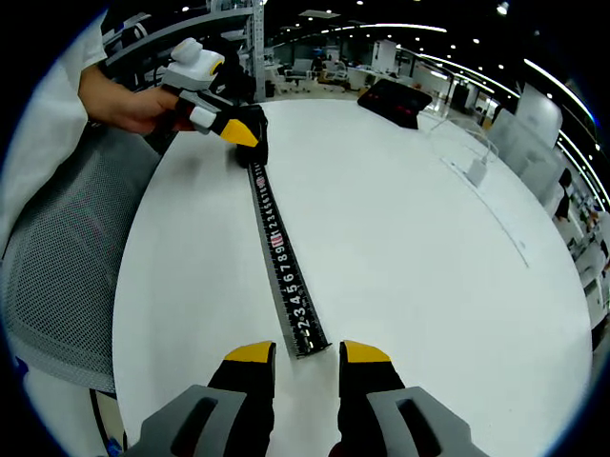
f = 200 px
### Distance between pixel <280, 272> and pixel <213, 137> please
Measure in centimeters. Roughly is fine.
37 centimeters.

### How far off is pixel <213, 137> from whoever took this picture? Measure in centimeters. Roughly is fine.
36 centimeters.

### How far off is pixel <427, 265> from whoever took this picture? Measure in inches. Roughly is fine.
7 inches.

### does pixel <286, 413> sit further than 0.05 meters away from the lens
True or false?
True.

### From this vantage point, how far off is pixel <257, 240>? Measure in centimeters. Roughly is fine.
19 centimeters.

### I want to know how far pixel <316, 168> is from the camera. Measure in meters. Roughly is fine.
0.27 meters.

